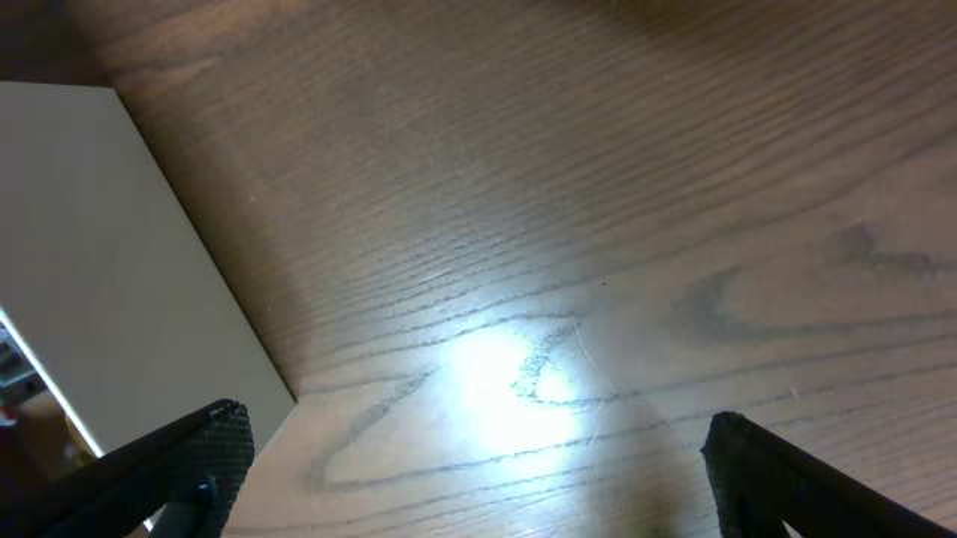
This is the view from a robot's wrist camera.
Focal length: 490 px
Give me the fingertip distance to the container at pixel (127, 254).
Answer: 18.5 centimeters
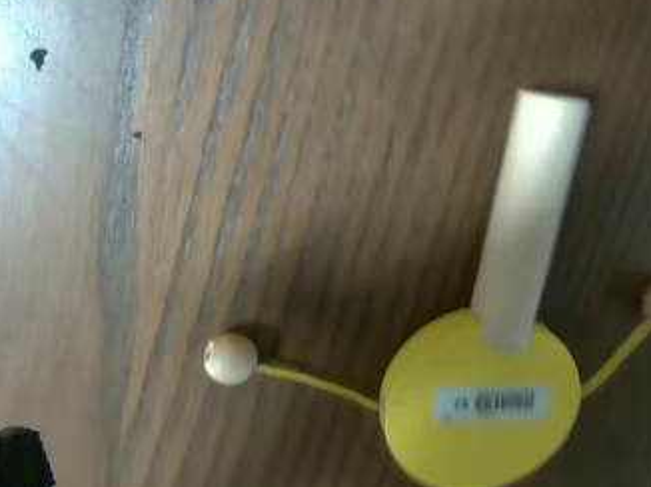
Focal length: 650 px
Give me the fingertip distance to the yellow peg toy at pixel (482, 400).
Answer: 7.0 centimeters
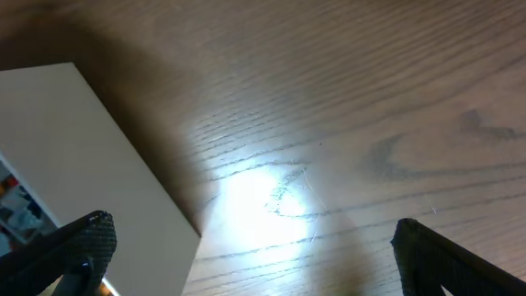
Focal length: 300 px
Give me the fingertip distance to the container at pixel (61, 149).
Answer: 15.2 centimeters
